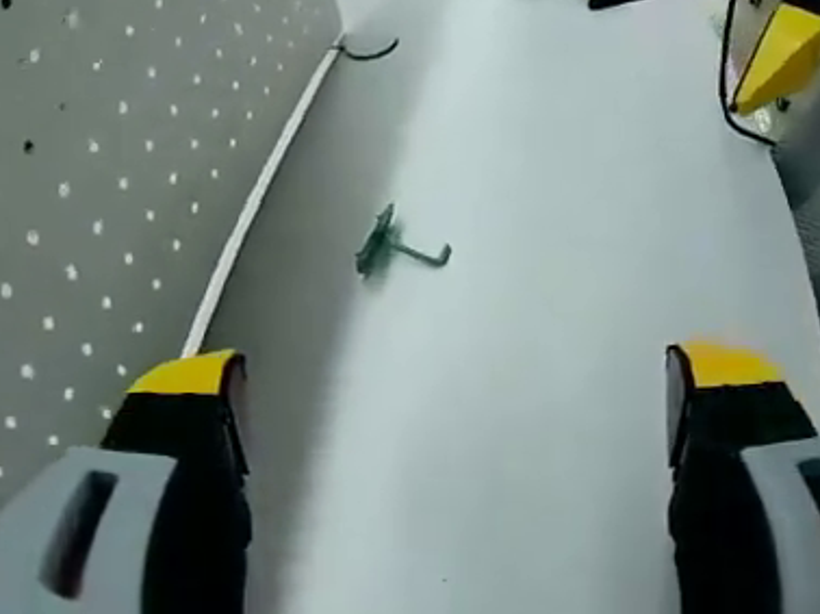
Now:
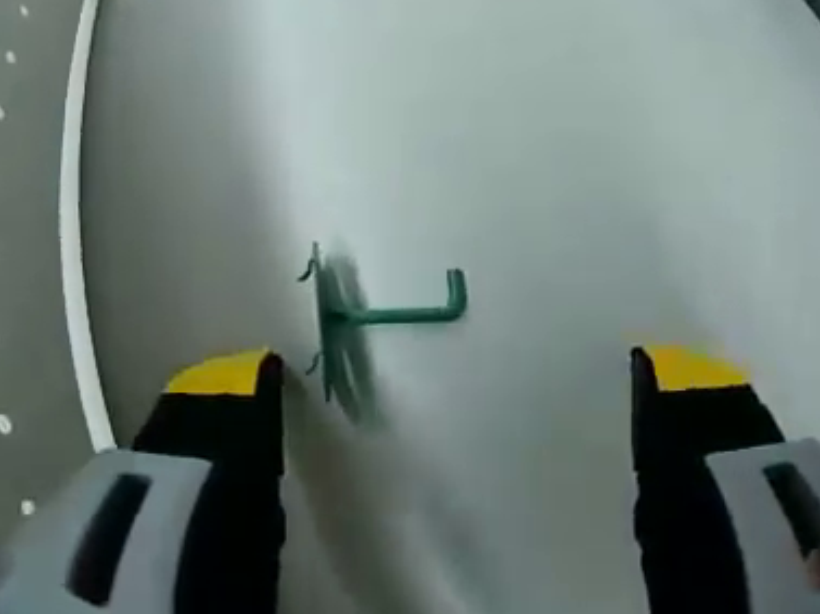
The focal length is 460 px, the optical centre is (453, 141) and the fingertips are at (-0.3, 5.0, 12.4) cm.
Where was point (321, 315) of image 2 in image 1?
[374, 234]
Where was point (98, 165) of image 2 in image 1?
[292, 166]
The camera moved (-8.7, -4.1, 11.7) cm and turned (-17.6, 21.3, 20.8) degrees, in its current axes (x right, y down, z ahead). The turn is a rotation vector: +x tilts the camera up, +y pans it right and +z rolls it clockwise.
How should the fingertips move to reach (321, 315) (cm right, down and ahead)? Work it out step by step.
Match in image 1: (374, 234)
Lens distortion: noticeable, but triangulation still works here
With the camera's turn undone = (374, 234) rotated by (17.6, -21.3, -20.8) degrees = (202, 154)
Shift in y = 154 - 315 = -161 px
Pixels from centre = 154 - 141 = 13 px
Depth = (focal length * move down - pixels from centre * move ahead) / shift = (460 * (-4.1) - 13 * 11.7) / (-161) = (-1886 - 152.1) / (-161) = -2038.1 / (-161) = 12.7 cm
Right of the camera ~ -3.9 cm
Down from the camera ~ 5.2 cm
From the fingertips = (right, down, depth) - fingertips = (-3.9, 5.2, 12.7) - (-0.3, 5.0, 12.4) = (-3.6, 0.2, 0.3) cm
Between the fingers? maybe
